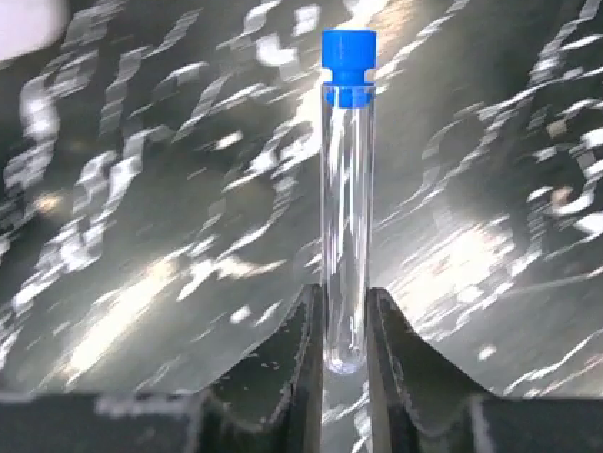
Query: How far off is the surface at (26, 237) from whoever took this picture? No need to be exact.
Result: Approximately 35 cm
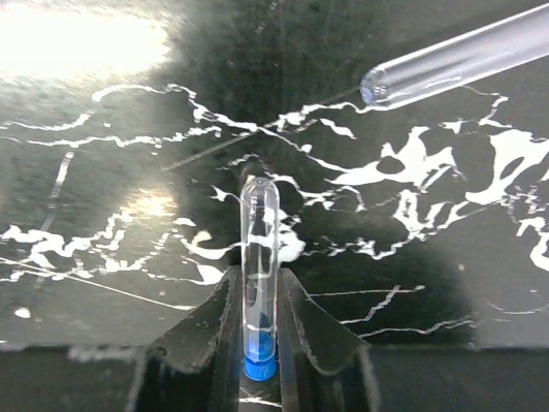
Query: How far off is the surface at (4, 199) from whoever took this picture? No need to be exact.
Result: Approximately 13 cm
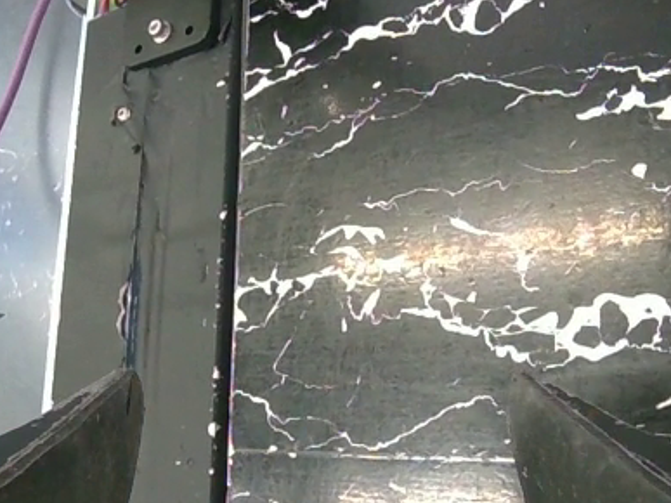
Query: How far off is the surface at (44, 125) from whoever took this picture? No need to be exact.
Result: Approximately 46 cm
